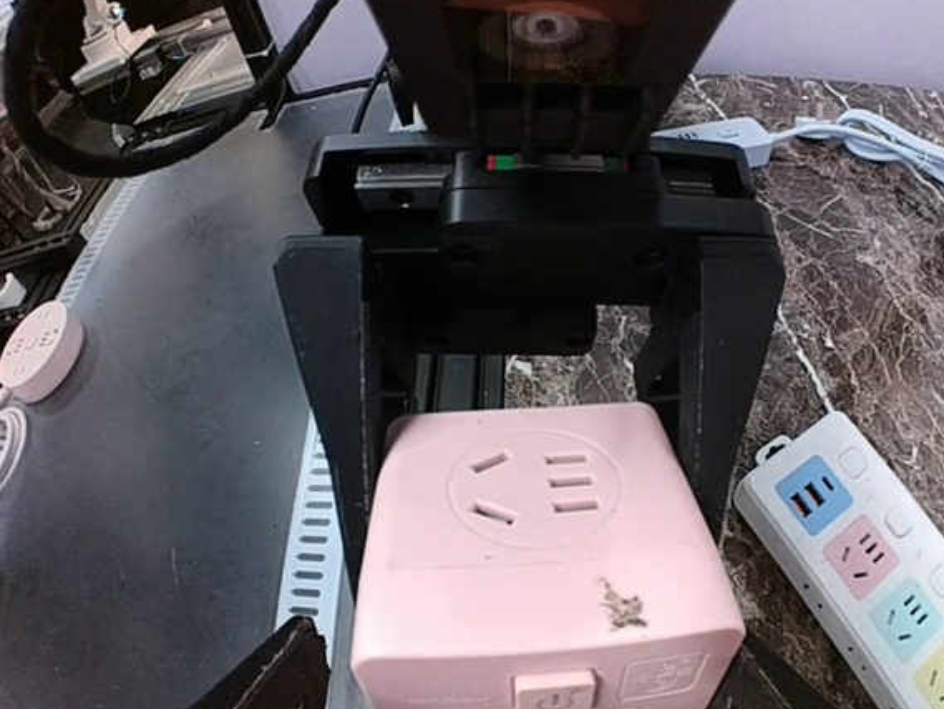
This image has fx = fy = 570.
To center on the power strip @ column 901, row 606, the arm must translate right.
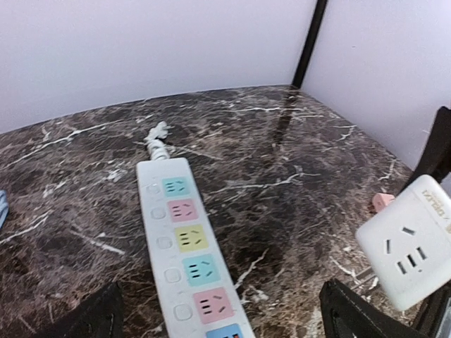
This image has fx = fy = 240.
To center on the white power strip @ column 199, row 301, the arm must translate left.
